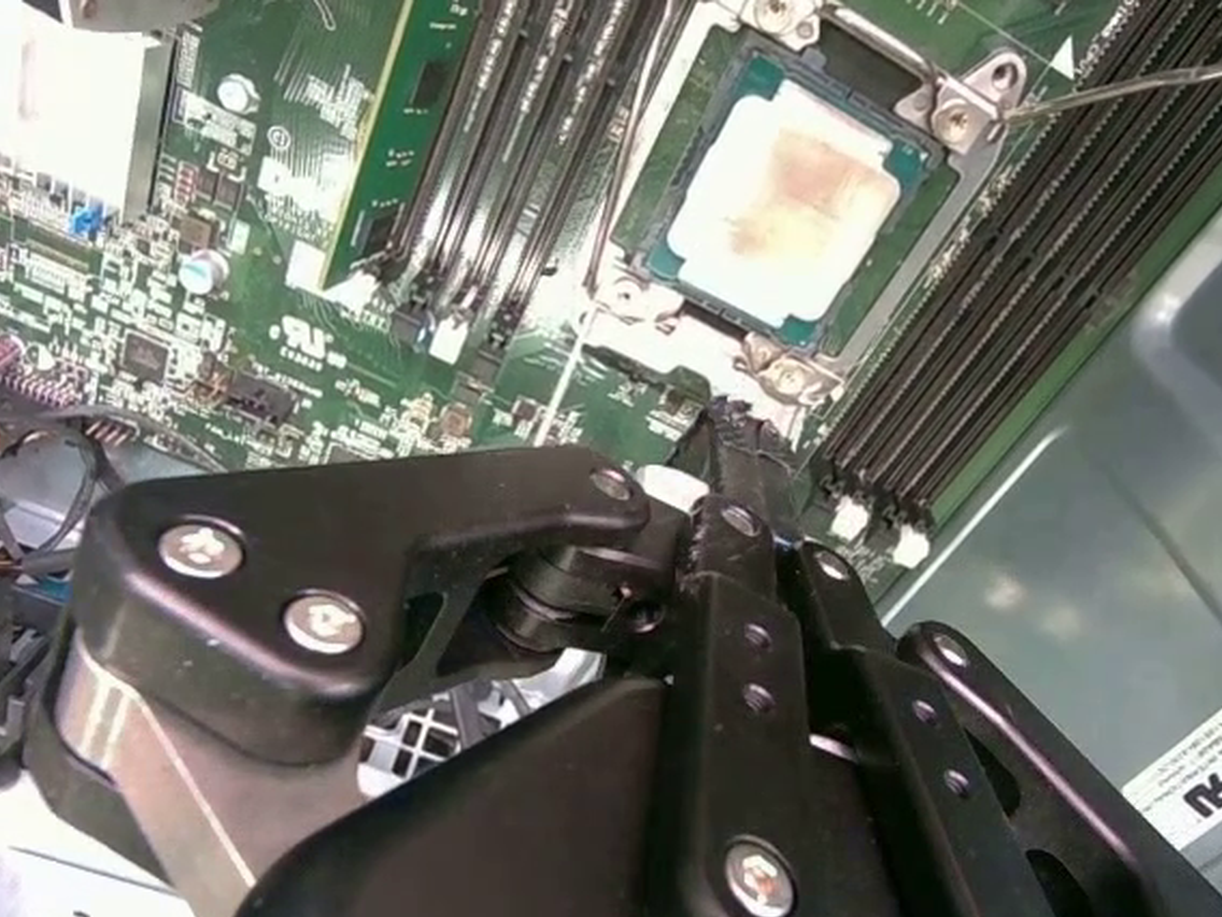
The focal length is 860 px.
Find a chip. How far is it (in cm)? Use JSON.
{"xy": [794, 181], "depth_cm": 19.0}
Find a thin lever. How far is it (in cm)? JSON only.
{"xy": [1192, 78], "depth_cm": 17.8}
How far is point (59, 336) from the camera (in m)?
0.225
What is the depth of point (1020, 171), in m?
0.194
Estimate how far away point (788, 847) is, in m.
0.066
